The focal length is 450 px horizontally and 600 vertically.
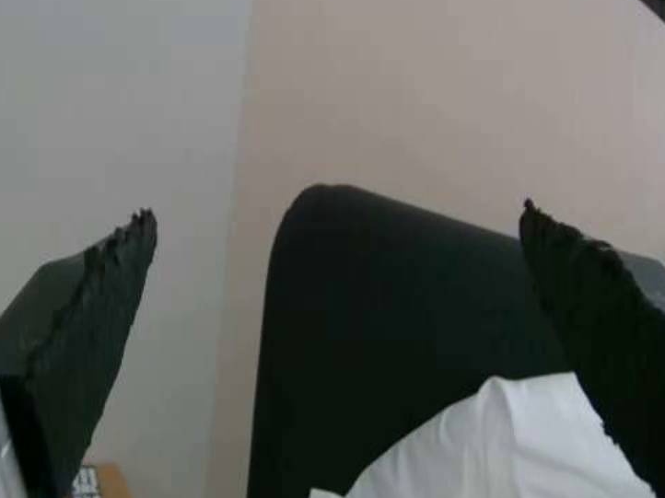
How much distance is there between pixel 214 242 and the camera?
1.057m

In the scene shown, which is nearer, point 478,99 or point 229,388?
point 229,388

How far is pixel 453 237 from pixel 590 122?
1.635m

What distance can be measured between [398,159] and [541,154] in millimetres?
700

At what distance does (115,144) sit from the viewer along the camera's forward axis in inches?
36.95

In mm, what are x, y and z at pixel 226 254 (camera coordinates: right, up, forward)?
(-259, -10, 1074)

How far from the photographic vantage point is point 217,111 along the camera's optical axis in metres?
1.061

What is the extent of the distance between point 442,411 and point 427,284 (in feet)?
0.396

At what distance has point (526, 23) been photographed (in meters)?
1.674

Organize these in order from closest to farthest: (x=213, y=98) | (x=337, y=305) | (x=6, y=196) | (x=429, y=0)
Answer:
1. (x=337, y=305)
2. (x=6, y=196)
3. (x=213, y=98)
4. (x=429, y=0)

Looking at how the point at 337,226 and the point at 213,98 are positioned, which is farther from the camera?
the point at 213,98

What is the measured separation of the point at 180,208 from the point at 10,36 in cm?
41.6

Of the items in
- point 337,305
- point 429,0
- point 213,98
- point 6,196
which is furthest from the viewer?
point 429,0

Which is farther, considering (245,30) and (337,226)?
(245,30)

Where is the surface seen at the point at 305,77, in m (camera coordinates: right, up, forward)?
(-0.075, 0.344, 1.190)

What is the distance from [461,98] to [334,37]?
502mm

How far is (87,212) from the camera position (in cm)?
90.9

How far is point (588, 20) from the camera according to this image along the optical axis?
1.889m

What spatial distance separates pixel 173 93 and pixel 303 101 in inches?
13.43

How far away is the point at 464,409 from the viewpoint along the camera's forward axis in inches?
19.58

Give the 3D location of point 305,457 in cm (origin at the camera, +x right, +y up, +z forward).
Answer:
(-3.2, -17.4, 50.5)

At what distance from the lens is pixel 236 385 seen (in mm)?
1086

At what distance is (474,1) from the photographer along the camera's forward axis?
1526 millimetres
